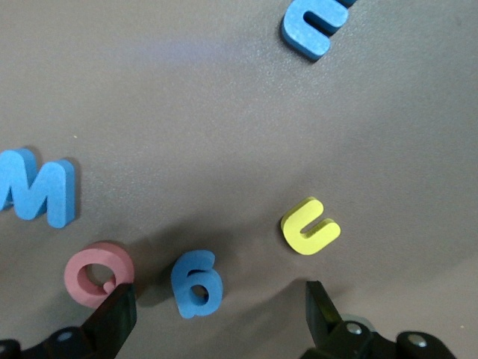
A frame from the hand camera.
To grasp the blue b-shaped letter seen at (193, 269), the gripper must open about 24 millimeters.
